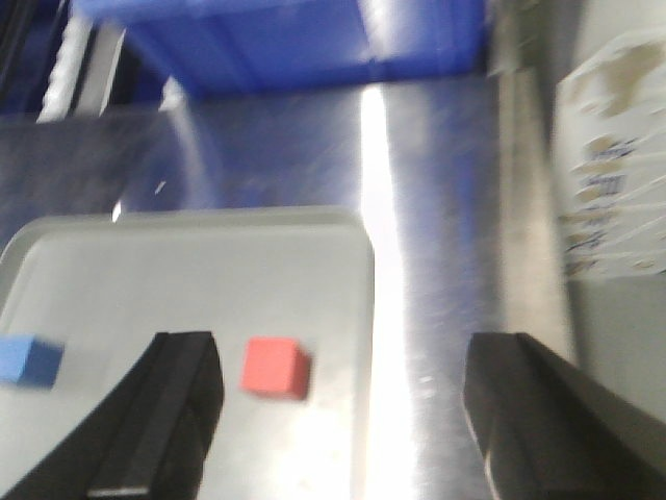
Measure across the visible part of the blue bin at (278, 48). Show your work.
True size ≈ 32.0 cm
Opposite edges: (137, 48), (480, 48)
Size in pixels = 480 - 137 = 343 px
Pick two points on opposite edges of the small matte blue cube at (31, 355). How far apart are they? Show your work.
True size ≈ 3.9 cm
Opposite edges: (31, 334), (31, 385)
Size in pixels = 385 - 334 = 51 px
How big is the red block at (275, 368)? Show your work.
True size ≈ 3.9 cm
Opposite edges: (273, 397), (279, 338)
Size in pixels = sqrt((279 - 273)^2 + (397 - 338)^2) = 59 px
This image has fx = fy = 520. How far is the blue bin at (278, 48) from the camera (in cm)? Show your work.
Distance = focal length * true size / size in pixels = 520 * 32.0 / 343 = 48.5 cm
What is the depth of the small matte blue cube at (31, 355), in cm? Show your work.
Distance = focal length * true size / size in pixels = 520 * 3.9 / 51 = 39.8 cm
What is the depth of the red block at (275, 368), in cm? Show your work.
Distance = focal length * true size / size in pixels = 520 * 3.9 / 59 = 34.4 cm
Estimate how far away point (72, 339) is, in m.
0.44
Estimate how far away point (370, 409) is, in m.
0.36
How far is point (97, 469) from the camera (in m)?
0.08
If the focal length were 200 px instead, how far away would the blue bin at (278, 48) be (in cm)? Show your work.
Distance = focal length * true size / size in pixels = 200 * 32.0 / 343 = 18.7 cm
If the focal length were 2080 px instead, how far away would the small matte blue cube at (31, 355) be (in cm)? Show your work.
Distance = focal length * true size / size in pixels = 2080 * 3.9 / 51 = 159.1 cm
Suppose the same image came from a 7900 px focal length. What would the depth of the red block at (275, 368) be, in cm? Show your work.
Distance = focal length * true size / size in pixels = 7900 * 3.9 / 59 = 522.2 cm
